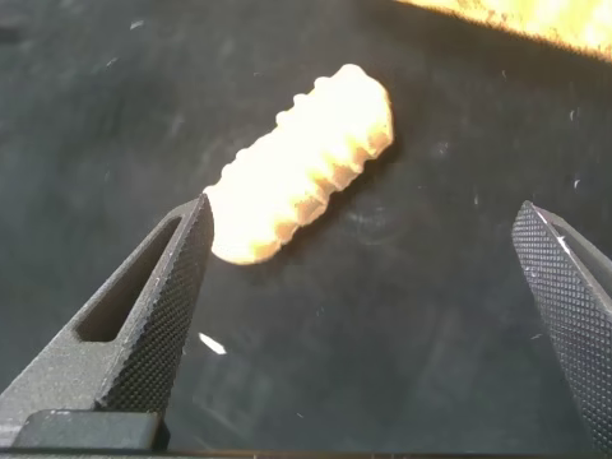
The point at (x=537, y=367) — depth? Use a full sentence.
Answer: From where the picture was taken, the point at (x=537, y=367) is about 223 millimeters away.
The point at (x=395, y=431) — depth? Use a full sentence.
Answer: From where the picture was taken, the point at (x=395, y=431) is about 248 millimeters away.
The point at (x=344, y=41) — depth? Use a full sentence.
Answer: From where the picture was taken, the point at (x=344, y=41) is about 281 millimeters away.
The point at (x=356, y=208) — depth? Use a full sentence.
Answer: From where the picture was taken, the point at (x=356, y=208) is about 269 millimeters away.
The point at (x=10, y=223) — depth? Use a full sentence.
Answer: From where the picture was taken, the point at (x=10, y=223) is about 374 millimeters away.
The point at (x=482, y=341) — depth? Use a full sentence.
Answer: From where the picture was taken, the point at (x=482, y=341) is about 235 millimeters away.
